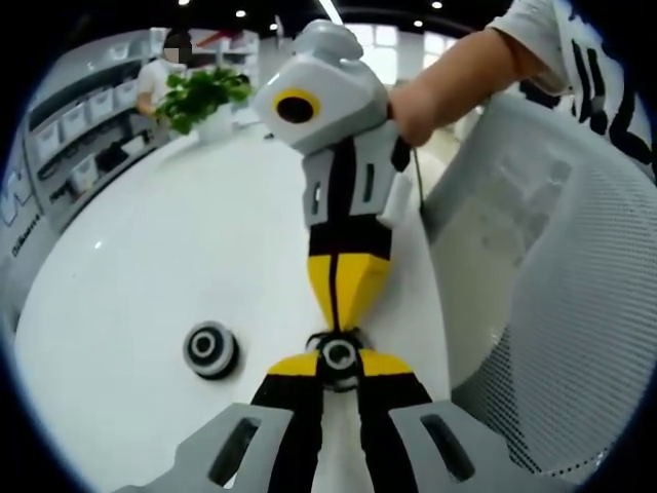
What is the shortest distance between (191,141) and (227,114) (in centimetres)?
30.4

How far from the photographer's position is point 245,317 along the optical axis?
0.161 meters

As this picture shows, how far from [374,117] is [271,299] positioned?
6.07 inches

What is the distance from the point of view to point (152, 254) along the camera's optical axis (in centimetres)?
21.8

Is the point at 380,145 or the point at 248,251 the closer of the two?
the point at 380,145

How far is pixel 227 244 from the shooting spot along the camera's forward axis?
22.4cm

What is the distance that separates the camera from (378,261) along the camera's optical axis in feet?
0.417

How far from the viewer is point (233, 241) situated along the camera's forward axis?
0.744ft

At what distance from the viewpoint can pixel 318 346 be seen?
0.424ft

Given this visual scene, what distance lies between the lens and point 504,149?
146mm

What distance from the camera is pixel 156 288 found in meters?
0.179

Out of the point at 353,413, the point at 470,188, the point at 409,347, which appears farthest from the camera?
the point at 470,188

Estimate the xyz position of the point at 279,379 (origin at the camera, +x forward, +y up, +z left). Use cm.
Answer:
(7.5, -5.1, 2.2)

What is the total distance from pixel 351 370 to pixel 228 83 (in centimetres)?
80.4

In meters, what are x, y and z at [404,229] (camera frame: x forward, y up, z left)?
(0.236, 0.025, -0.079)

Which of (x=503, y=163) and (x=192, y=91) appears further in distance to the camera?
(x=192, y=91)

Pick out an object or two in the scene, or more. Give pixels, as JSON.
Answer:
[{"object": "white mesh chair", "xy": [554, 309]}]

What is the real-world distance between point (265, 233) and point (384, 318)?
155 mm
